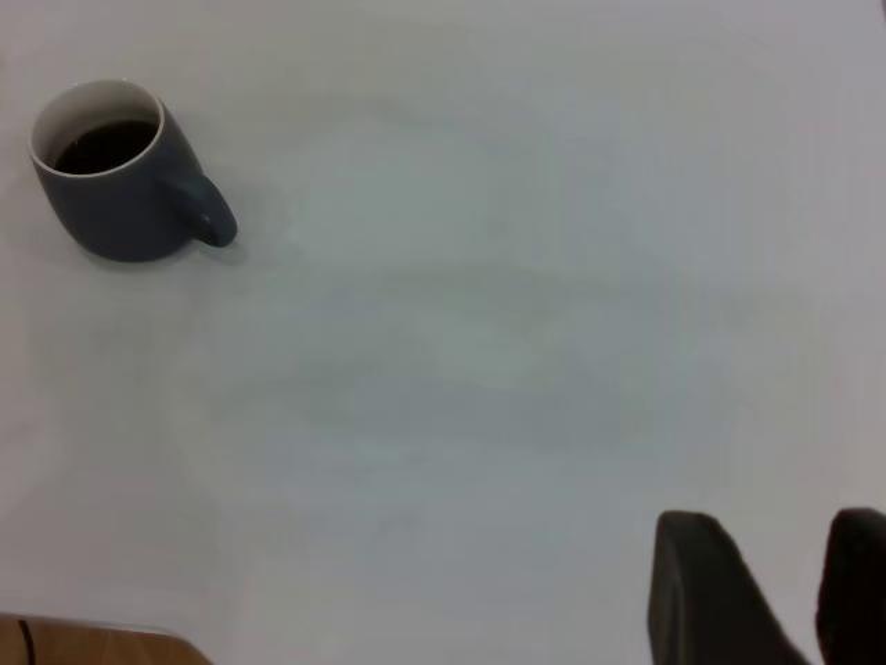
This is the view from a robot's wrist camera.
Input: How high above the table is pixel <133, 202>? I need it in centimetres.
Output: 6.5
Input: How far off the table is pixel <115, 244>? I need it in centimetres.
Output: 2.4
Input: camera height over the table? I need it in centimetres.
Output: 48.1
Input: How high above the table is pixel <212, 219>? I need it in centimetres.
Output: 4.1
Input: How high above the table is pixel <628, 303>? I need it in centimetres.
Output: 0.0
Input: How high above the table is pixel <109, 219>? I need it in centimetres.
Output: 5.3
